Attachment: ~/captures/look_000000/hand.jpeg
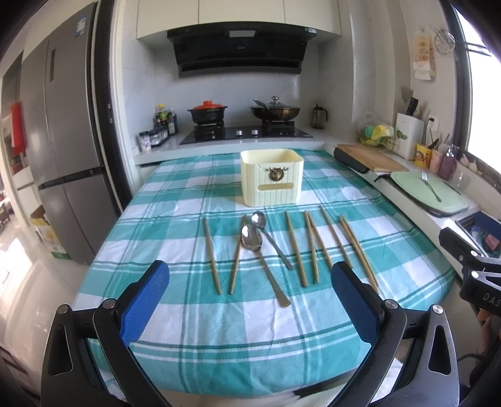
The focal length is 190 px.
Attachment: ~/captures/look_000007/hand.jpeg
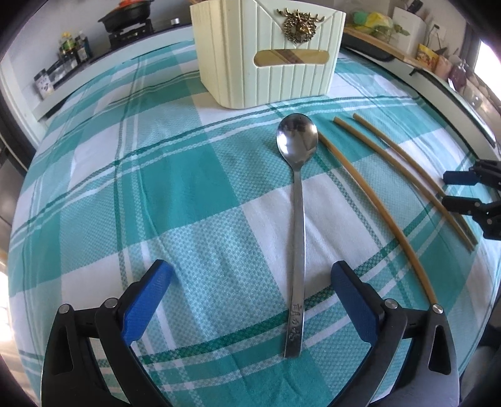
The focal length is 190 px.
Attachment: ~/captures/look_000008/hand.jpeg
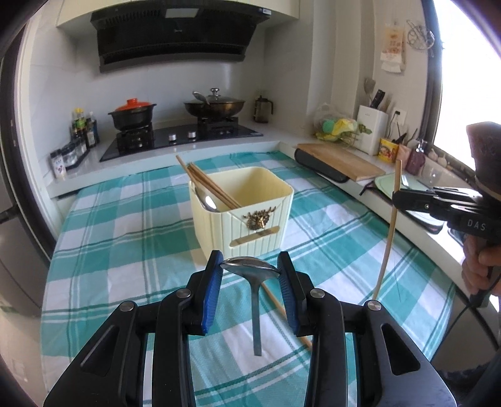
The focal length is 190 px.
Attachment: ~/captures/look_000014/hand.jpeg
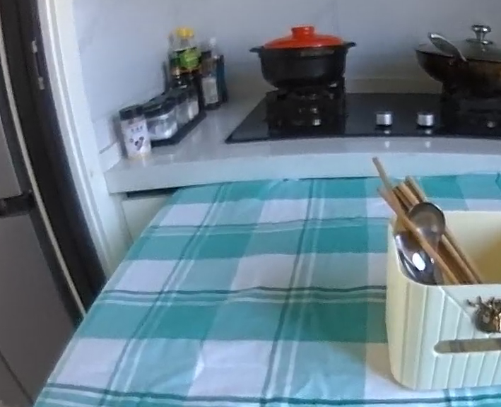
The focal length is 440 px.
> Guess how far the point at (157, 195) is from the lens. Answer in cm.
About 90.9 centimetres.
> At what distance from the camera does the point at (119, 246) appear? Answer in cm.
94.0 centimetres, roughly.
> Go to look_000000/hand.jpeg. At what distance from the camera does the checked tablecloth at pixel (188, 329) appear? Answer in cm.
It's about 24.1 centimetres away.
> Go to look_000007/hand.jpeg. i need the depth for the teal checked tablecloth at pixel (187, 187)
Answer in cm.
Its depth is about 14.1 centimetres.
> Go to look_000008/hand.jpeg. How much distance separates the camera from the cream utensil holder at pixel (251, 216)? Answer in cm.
I'd estimate 29.0 centimetres.
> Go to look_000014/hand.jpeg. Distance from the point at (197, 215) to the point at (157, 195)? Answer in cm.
Around 18.8 centimetres, point to point.
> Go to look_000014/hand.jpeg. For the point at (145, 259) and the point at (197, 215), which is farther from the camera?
The point at (197, 215) lies farther out.
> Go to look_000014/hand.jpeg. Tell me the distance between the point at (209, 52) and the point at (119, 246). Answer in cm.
Estimated: 62.4 centimetres.
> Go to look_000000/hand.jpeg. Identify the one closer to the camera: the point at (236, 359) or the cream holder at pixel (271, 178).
The nearer one is the point at (236, 359).
